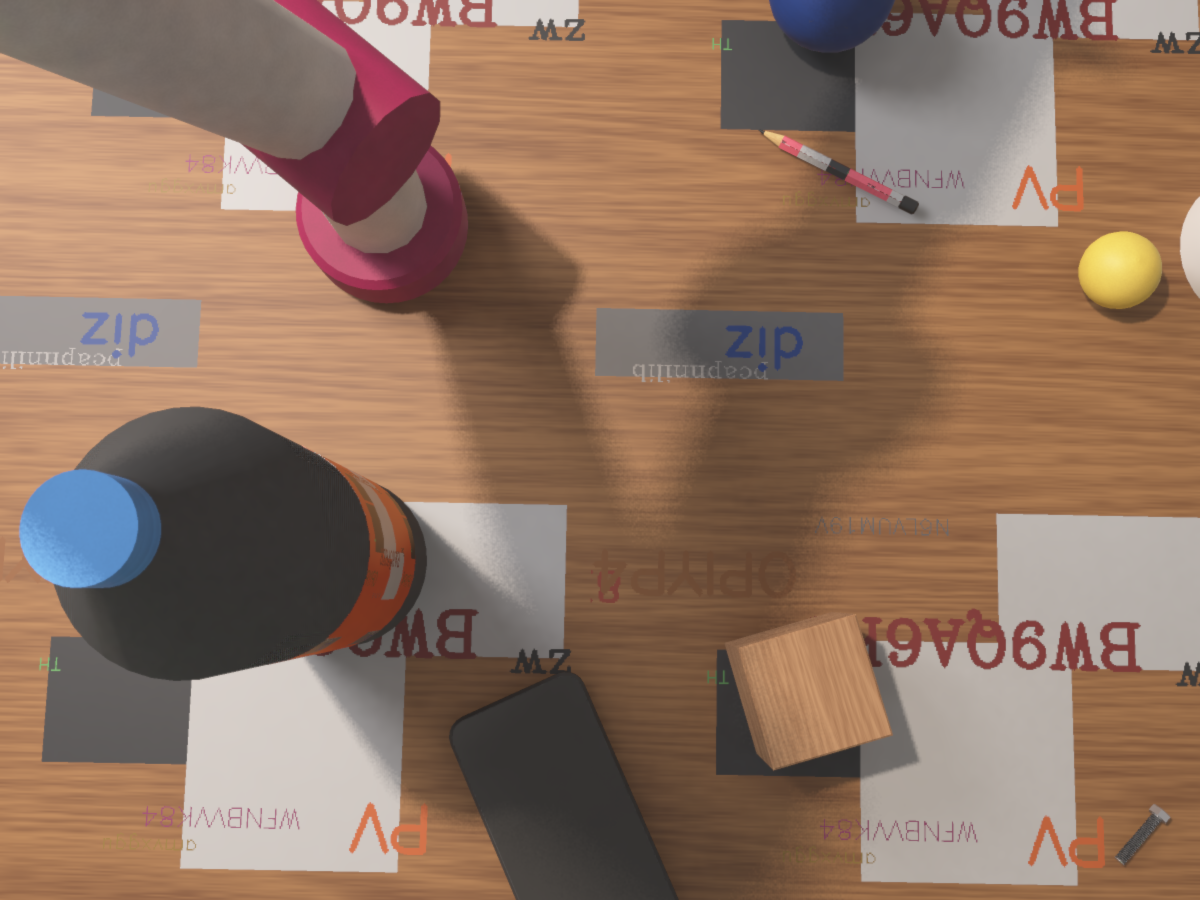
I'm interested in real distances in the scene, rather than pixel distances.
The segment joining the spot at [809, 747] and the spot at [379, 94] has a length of 0.341 m.
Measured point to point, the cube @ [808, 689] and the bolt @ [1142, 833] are 0.197 m apart.
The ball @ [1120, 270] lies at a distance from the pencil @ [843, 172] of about 0.149 m.
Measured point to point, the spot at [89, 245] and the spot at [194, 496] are 0.356 m apart.
